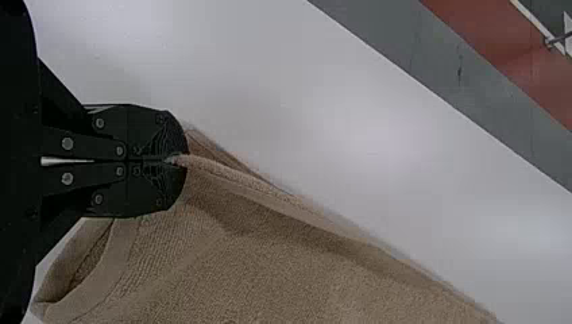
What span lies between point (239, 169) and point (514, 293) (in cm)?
40.2

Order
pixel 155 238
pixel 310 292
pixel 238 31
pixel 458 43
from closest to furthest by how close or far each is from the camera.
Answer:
pixel 155 238
pixel 310 292
pixel 238 31
pixel 458 43

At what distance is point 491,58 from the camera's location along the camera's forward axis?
2132mm

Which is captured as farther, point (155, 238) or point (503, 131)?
point (503, 131)

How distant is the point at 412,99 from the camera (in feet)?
1.22

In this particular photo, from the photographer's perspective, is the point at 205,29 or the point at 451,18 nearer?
the point at 205,29

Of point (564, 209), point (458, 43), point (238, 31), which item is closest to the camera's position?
point (238, 31)

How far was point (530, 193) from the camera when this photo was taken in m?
0.45

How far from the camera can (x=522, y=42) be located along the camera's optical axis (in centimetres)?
241.9

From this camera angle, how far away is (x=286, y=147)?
27.6 cm

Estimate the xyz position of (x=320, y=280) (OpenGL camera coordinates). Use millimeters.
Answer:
(30, -103, -251)

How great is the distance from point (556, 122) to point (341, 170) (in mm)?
3000

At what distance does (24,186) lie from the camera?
95 millimetres

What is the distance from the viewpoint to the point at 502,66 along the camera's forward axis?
218.0 cm

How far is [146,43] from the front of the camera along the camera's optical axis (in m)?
0.24

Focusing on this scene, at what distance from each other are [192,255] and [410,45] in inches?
74.10

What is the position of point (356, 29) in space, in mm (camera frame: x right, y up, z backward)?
(377, 704, -1554)

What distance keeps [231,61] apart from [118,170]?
16.5 centimetres

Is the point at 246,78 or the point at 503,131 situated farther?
the point at 503,131

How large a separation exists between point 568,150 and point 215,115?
316.2 cm

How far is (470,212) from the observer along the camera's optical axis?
1.232 ft

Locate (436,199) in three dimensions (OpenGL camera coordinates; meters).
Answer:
(0.182, -0.046, -0.352)

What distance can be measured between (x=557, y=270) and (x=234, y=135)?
52.4 cm
